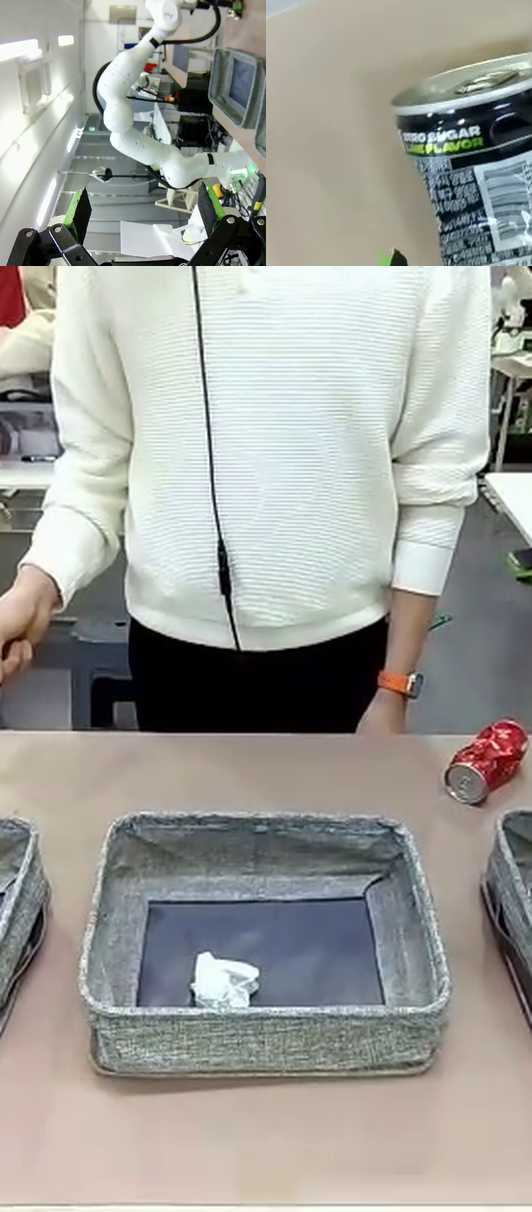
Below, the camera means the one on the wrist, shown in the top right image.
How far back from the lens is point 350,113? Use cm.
17.2 cm from the camera.

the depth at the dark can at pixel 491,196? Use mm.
Somewhere near 122 mm.

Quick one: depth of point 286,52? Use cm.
The camera is 17.1 cm from point 286,52.

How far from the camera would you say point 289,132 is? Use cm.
Around 17.9 cm.

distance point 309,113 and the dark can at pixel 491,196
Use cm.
Roughly 8.1 cm in a straight line.

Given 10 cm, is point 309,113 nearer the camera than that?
No.

